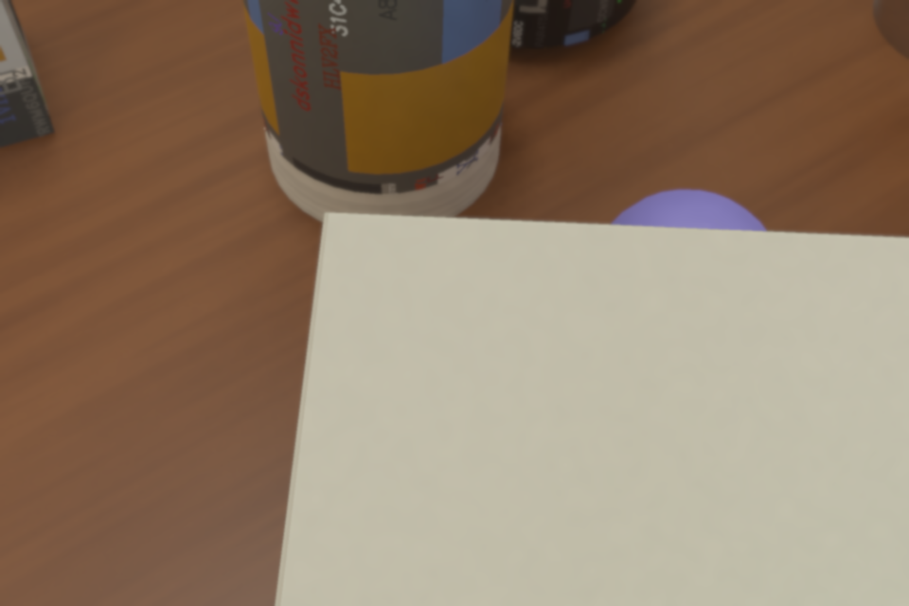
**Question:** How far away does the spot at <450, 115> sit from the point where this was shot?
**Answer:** 22.5 cm

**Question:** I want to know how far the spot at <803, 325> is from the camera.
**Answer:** 15.7 cm

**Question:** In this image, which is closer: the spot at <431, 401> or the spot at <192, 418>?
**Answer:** the spot at <431, 401>

